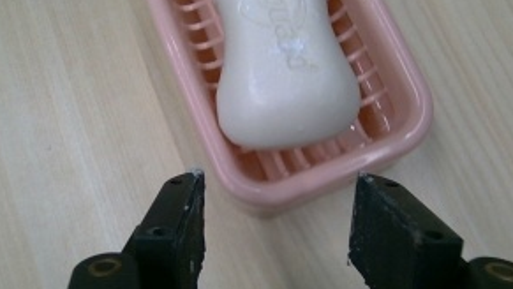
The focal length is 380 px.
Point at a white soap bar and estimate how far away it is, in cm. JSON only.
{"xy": [289, 96], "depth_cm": 12.6}
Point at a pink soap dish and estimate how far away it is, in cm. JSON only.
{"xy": [289, 177], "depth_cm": 13.6}
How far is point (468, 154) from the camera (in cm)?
16.8
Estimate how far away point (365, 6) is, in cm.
15.0
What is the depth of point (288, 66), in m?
0.13
